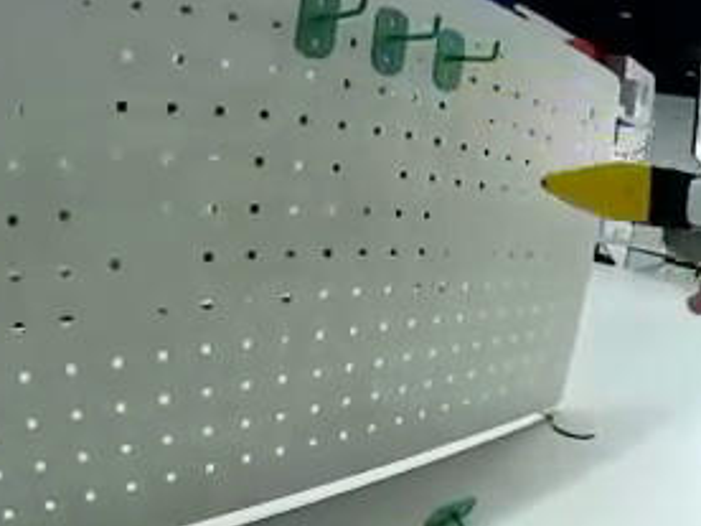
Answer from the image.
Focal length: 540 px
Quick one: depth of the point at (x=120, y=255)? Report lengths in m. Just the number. 0.254
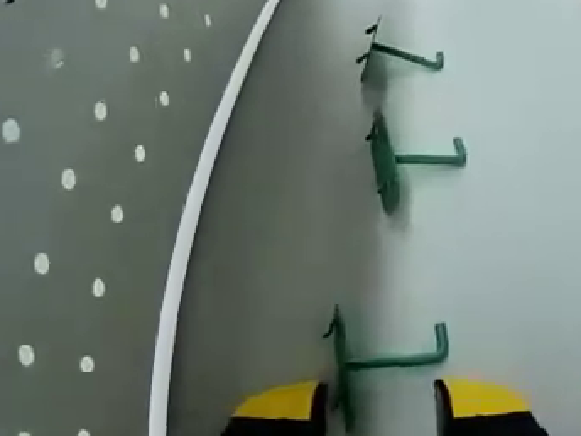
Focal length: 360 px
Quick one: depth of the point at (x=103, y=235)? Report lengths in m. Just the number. 0.110
